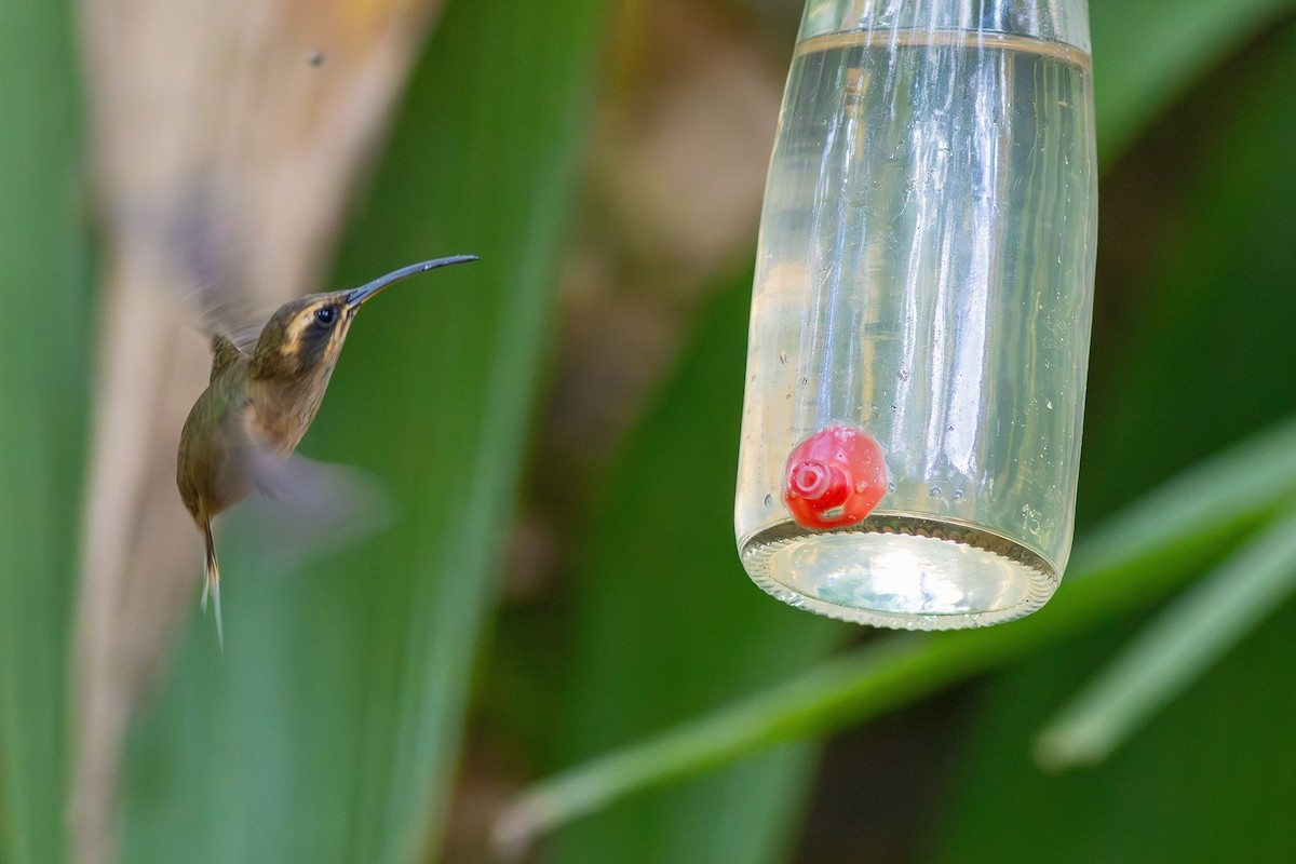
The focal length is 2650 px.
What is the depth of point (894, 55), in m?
0.598
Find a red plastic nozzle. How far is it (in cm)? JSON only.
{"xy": [835, 478], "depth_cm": 53.1}
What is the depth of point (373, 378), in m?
0.773
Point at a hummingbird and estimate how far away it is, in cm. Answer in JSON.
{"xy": [265, 407], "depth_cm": 57.9}
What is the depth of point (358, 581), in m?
0.781
